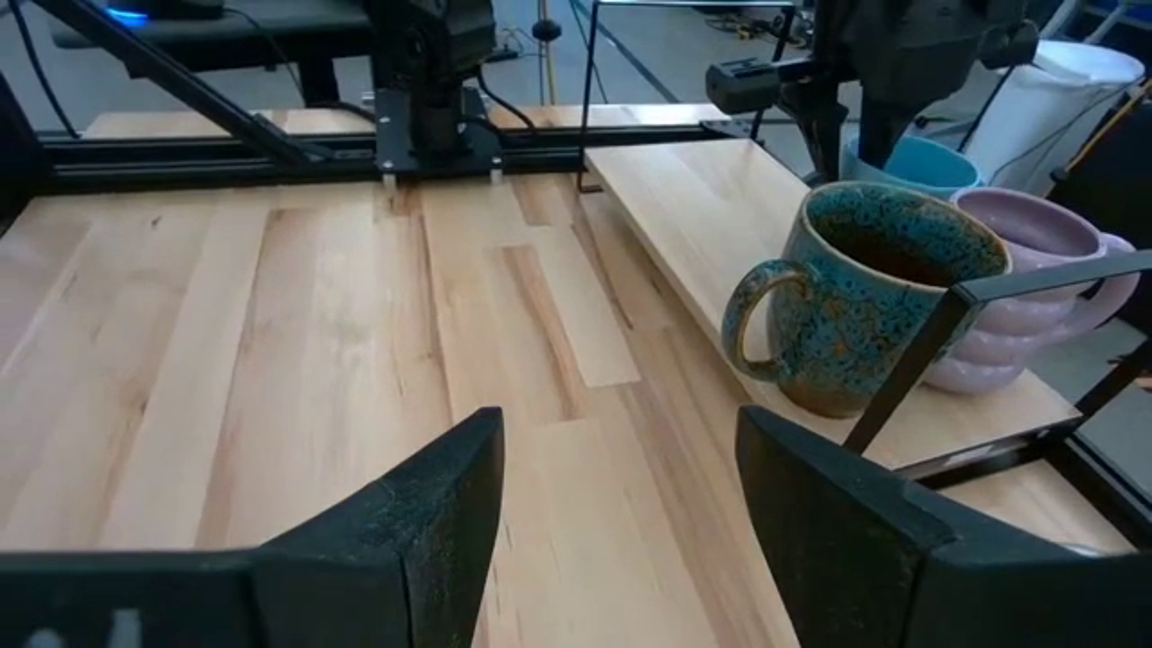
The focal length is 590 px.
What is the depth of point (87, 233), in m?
0.486
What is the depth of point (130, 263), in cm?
46.2
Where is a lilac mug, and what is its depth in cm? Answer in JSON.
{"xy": [1050, 236], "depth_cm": 33.5}
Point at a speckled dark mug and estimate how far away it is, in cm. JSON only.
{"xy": [882, 245], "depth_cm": 34.0}
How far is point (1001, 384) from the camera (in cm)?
36.3
